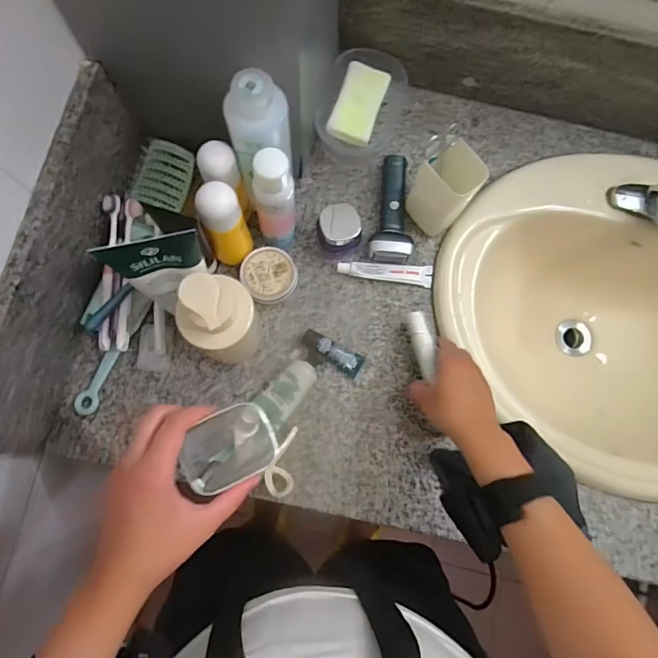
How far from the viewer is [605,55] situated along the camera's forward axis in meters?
0.566

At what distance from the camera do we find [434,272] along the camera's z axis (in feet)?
2.052

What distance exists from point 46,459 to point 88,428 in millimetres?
89

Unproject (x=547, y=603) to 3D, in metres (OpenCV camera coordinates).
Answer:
(0.172, 0.216, 0.374)

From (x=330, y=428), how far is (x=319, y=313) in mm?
145

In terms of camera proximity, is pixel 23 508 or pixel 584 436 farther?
pixel 584 436

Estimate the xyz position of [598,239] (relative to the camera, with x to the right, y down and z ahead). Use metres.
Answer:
(0.389, -0.129, 0.686)

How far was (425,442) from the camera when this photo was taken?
0.580m

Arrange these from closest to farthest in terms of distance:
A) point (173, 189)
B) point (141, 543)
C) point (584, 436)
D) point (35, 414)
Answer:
point (141, 543), point (35, 414), point (173, 189), point (584, 436)

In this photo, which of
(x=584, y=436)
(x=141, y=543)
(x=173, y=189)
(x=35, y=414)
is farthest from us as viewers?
(x=584, y=436)

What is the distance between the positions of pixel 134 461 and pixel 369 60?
569mm

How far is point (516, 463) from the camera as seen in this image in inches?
17.13

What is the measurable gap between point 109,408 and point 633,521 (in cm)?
64.6

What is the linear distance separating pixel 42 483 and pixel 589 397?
0.771m

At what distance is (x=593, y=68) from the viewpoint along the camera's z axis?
1.929ft

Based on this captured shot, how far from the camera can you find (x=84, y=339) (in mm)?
580

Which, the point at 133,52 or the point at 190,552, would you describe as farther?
the point at 133,52

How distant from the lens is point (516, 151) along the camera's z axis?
0.663m

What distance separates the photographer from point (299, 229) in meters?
0.632

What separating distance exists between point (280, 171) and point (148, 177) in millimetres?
249

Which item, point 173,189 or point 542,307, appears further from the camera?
point 542,307

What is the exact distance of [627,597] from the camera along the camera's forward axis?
1.153 feet

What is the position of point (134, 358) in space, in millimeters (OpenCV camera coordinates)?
(-238, 37, 582)
